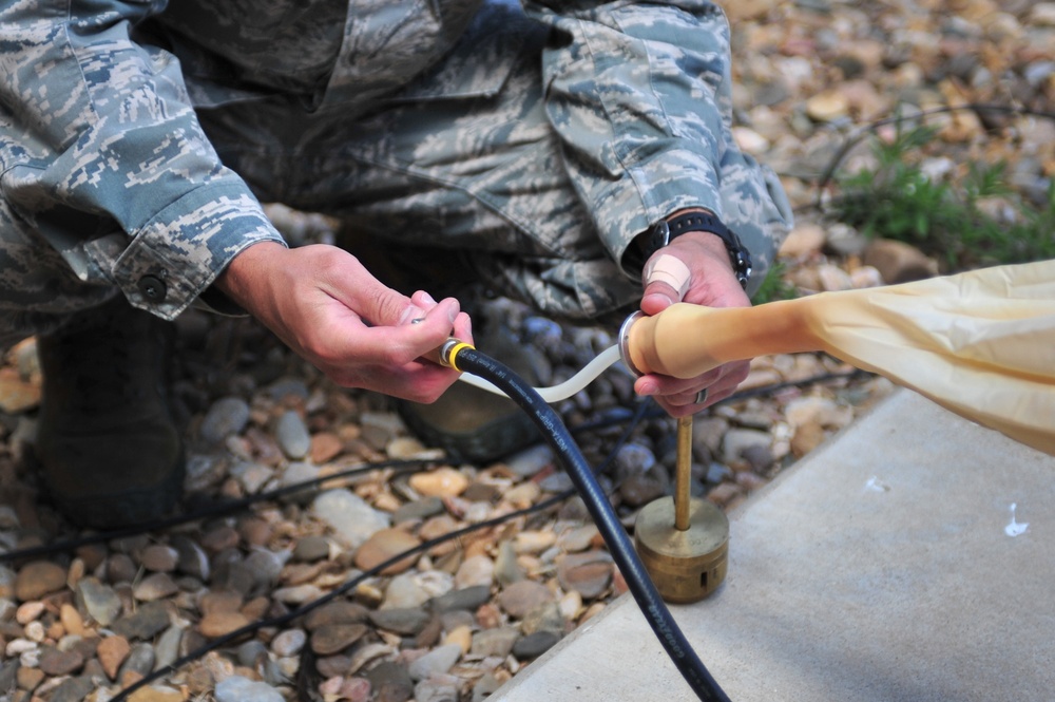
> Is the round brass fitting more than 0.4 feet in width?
No
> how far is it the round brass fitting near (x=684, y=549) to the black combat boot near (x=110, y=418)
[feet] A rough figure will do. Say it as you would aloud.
Two feet
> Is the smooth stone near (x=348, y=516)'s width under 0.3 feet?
Yes
